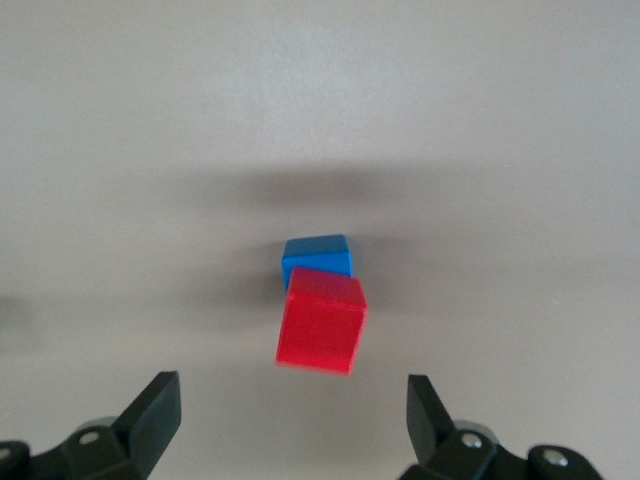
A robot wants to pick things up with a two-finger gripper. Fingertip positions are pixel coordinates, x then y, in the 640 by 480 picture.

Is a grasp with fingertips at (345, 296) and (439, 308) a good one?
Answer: No

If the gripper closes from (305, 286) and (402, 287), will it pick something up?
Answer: No

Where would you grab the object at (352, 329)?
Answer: [[267, 303], [376, 306]]

